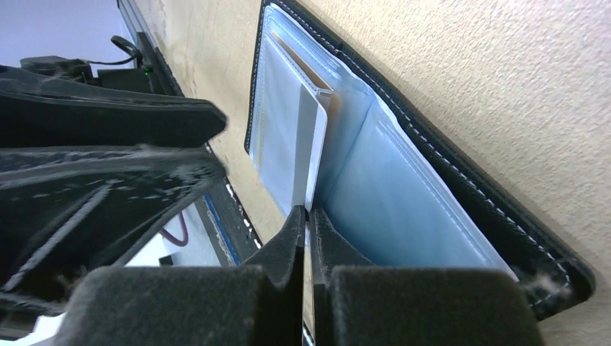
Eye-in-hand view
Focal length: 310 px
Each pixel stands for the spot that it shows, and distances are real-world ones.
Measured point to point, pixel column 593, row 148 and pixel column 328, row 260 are 6 centimetres apart.
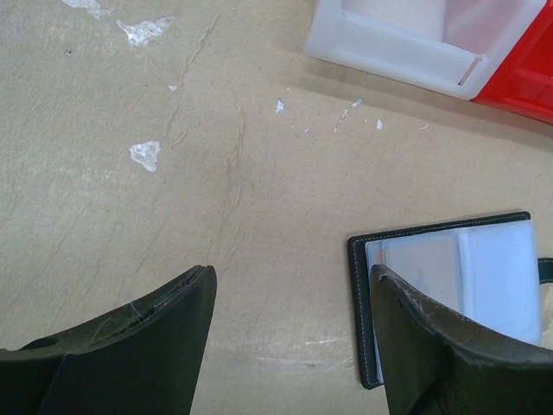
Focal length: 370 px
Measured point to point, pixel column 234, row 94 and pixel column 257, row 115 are 2 centimetres apart.
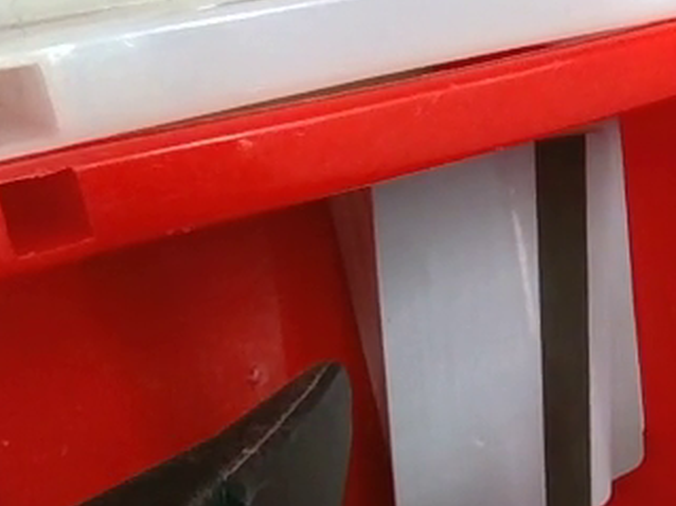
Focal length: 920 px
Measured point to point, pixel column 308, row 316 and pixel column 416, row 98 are 9 centimetres apart.
